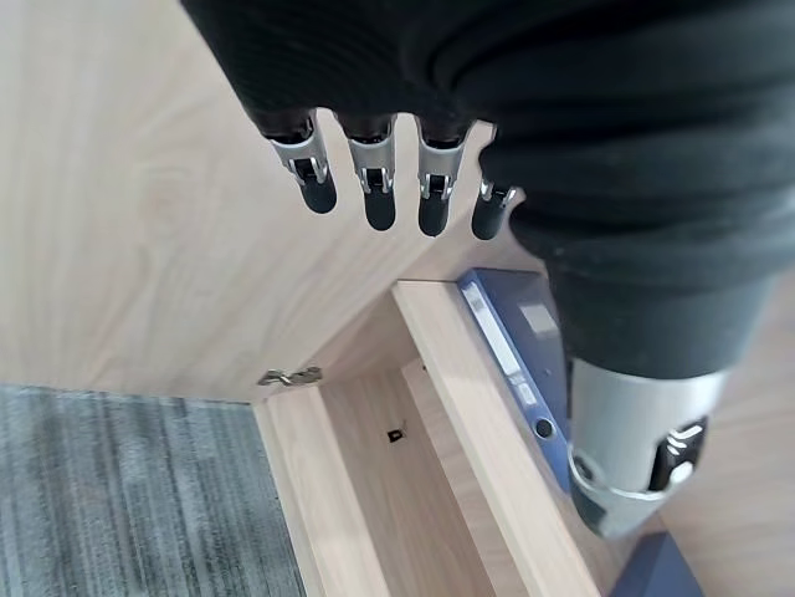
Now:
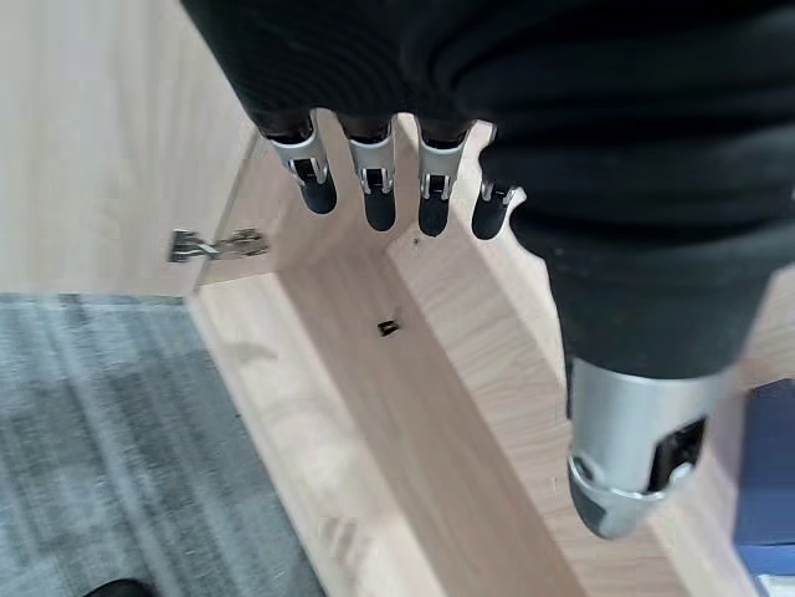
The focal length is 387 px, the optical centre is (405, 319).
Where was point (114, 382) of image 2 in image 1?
[198, 463]
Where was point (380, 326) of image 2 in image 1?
[389, 434]
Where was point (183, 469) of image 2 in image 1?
[235, 537]
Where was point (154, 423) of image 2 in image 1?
[220, 498]
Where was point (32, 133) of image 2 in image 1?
[218, 326]
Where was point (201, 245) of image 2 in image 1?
[282, 377]
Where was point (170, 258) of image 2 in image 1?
[260, 383]
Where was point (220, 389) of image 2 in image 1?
[267, 475]
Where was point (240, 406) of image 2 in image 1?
[280, 490]
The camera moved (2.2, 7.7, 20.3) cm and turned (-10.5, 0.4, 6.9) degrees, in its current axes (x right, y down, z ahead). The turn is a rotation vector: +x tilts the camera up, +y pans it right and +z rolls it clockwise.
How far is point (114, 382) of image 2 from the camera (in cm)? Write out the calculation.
Match in image 1: (198, 463)
Lens distortion: small
Without the rotation = (198, 463) rotated by (10.5, -0.4, -6.9) degrees = (220, 409)
Parallax in x = 220 - 114 = 106 px
Pixels from centre = 220 - 405 = -185 px
Depth = (focal length * move right - pixels from centre * move ahead) / parallax = (387 * 2.2 - (-185) * 20.3) / 106 = (851.4 - (-3755.5)) / 106 = 4606.9 / 106 = 43.5 cm
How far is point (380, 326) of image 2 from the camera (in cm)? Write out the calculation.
Match in image 1: (389, 434)
Lens distortion: small
Without the rotation = (389, 434) rotated by (10.5, -0.4, -6.9) degrees = (396, 361)
Parallax in y = 361 - 326 = 35 px
Pixels from centre = 361 - 319 = 42 px
Depth = (focal length * move down - pixels from centre * move ahead) / parallax = (387 * 7.7 - 42 * 20.3) / 35 = (2979.9 - 852.6) / 35 = 2127.3 / 35 = 60.8 cm
